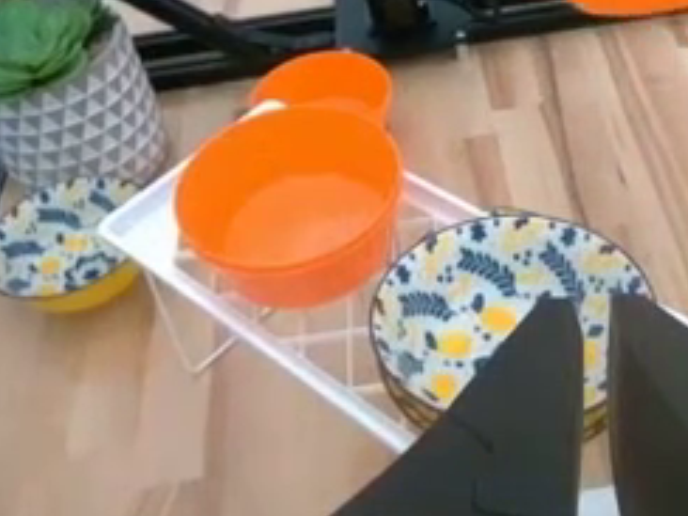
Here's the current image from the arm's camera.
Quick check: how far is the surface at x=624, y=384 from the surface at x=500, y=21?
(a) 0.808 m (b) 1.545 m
a
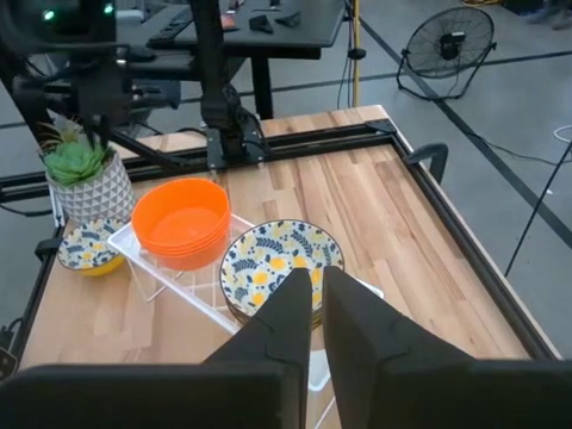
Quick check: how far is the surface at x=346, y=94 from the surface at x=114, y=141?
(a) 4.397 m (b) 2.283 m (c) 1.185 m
b
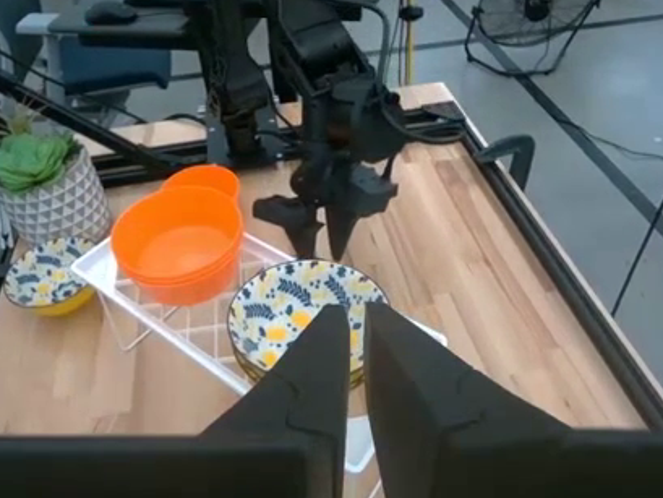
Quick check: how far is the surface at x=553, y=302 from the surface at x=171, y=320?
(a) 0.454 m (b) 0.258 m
a
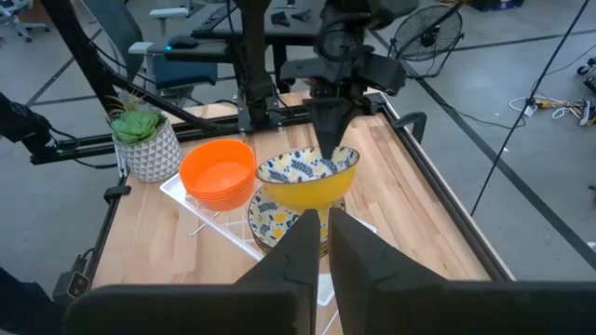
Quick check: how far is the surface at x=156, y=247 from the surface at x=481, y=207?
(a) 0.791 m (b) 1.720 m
b
